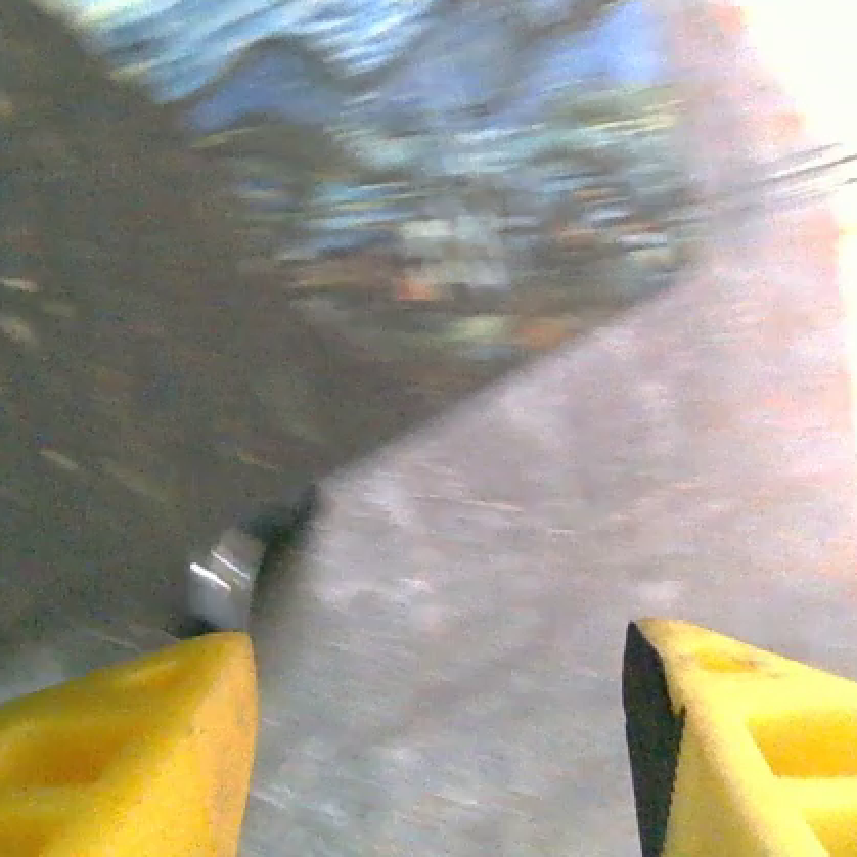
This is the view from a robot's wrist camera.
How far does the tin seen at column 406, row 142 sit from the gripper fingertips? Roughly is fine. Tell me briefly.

6 cm away.

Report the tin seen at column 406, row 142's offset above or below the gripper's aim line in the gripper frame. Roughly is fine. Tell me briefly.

It's 6 cm up.

